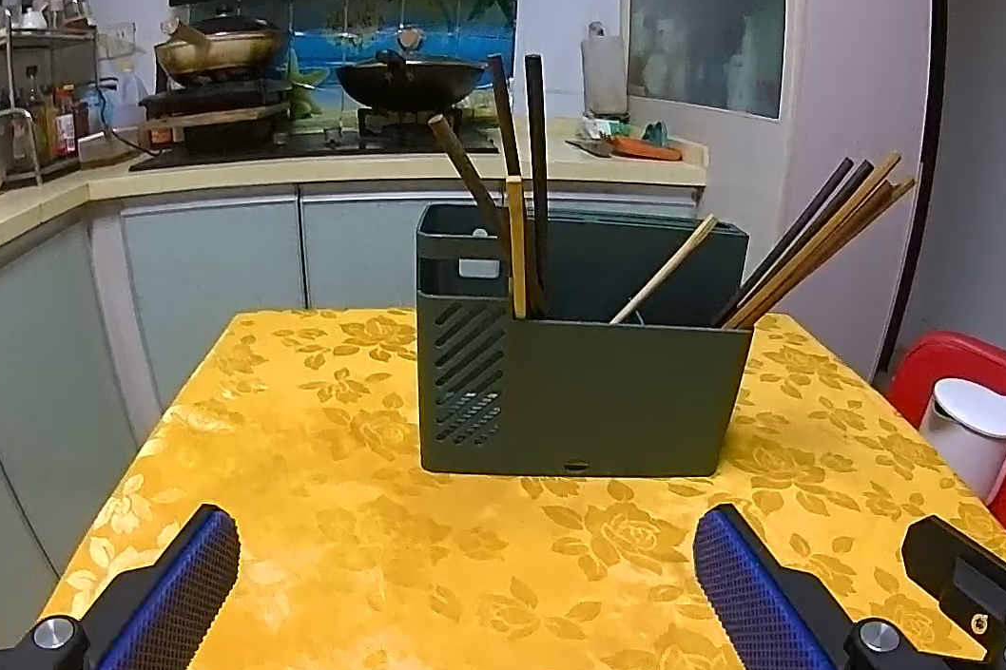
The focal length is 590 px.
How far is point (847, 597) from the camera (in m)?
0.269
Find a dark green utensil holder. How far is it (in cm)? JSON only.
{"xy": [570, 393], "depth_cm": 35.5}
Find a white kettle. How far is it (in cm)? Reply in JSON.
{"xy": [962, 428], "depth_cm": 47.4}
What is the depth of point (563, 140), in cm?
131.0
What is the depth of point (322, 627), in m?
0.269
